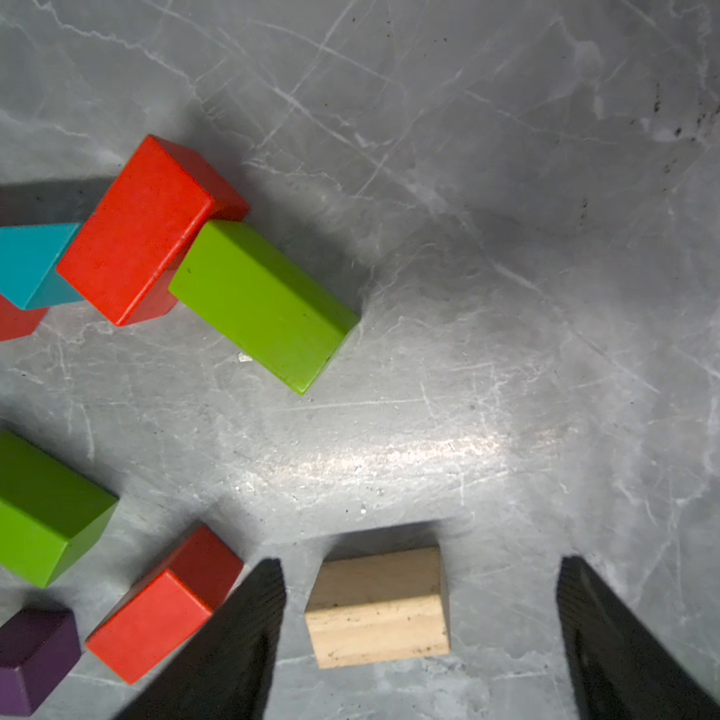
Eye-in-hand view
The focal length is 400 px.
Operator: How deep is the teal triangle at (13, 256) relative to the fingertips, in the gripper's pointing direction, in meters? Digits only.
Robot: 0.080
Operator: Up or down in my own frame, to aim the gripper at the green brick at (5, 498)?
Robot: down
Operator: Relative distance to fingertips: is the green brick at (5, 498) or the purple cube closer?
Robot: green brick
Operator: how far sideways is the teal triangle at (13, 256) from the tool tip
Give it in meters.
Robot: left by 0.141
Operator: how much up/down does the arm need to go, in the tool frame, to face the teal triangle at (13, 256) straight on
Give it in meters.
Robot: up by 0.052
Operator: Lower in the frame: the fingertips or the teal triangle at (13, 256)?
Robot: the fingertips
